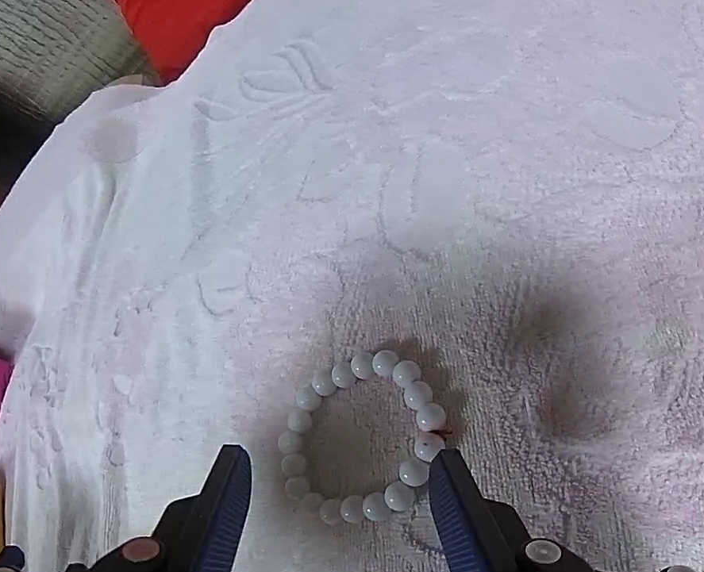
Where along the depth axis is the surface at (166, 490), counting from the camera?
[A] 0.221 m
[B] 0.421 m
[A]
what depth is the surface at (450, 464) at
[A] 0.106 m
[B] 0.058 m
[A]
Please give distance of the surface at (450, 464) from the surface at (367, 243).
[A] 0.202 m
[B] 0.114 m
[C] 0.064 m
[B]
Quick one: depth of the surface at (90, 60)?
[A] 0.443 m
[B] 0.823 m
[B]
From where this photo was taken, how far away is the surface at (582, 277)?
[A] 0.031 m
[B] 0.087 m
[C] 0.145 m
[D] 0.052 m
[C]
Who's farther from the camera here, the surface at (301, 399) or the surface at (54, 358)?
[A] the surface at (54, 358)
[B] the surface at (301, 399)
[A]
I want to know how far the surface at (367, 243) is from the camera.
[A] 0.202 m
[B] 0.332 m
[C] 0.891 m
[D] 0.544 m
[A]
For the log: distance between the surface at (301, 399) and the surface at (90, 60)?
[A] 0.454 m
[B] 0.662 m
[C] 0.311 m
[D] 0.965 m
[D]
